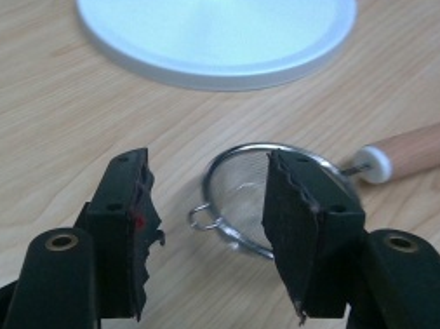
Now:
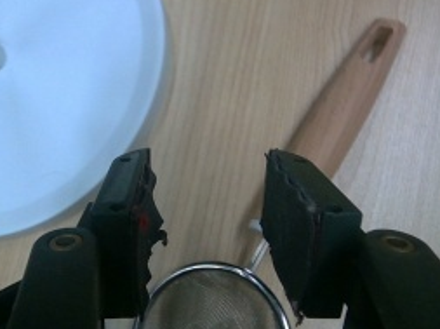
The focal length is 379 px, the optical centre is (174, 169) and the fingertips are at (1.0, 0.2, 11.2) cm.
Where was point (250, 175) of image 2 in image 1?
[359, 141]
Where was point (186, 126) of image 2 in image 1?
[326, 91]
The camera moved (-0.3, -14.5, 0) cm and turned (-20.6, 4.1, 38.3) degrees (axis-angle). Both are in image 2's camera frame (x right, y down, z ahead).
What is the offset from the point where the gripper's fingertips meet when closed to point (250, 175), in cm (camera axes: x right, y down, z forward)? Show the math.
In image 1: (359, 141)
Lens distortion: small
Corrected for the turn = (359, 141) rotated by (20.6, -4.1, -38.3) degrees = (242, -113)
Disparity in y = -113 − 175 = -288 px
Pixels from centre = -113 − 169 = -282 px
Depth = (focal length × move down − pixels from centre × move ahead) / disparity = (379 × (-14.5) − (-282) × 0) / (-288) = (-5495.5 − 0) / (-288) = -5495.5 / (-288) = 19.1 cm
Right of the camera = (x − centre x) × depth / focal length = (250 − 174) × 19.1 / 379 = 3.8 cm
Down from the camera = (y − centre y) × depth / focal length = (175 − 169) × 19.1 / 379 = 0.3 cm
From the fingertips = (right, down, depth) − fingertips = (3.8, 0.3, 19.1) − (1.0, 0.2, 11.2) = (2.8, 0.1, 7.9) cm
Would the fingertips close on that exact spot? no
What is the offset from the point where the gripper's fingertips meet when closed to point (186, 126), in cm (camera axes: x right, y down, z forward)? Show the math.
In image 1: (326, 91)
Lens distortion: small
Corrected for the turn = (326, 91) rotated by (20.6, -4.1, -38.3) degrees = (180, -145)
Disparity in y = -145 − 126 = -271 px
Pixels from centre = -145 − 169 = -314 px
Depth = (focal length × move down − pixels from centre × move ahead) / disparity = (379 × (-14.5) − (-314) × 0) / (-271) = (-5495.5 − 0) / (-271) = -5495.5 / (-271) = 20.3 cm
Right of the camera = (x − centre x) × depth / focal length = (186 − 174) × 20.3 / 379 = 0.6 cm
Down from the camera = (y − centre y) × depth / focal length = (126 − 169) × 20.3 / 379 = -2.3 cm
From the fingertips = (right, down, depth) − fingertips = (0.6, -2.3, 20.3) − (1.0, 0.2, 11.2) = (-0.4, -2.5, 9.1) cm
Would the fingertips close on that exact spot? no
